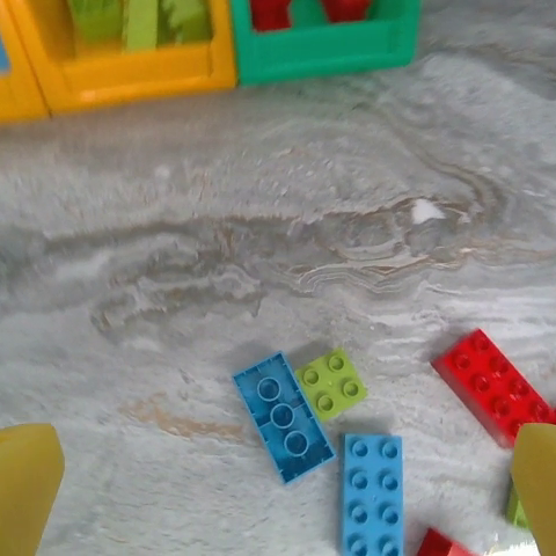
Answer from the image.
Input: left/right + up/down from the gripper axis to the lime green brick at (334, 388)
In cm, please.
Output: right by 2.8 cm, down by 9.3 cm
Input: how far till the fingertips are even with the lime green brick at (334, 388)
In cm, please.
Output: ~13.4 cm
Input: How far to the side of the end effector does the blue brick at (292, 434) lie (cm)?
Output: right by 0.5 cm
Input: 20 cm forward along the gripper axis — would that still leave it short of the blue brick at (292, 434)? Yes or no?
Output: no
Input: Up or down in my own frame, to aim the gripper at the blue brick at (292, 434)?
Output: down
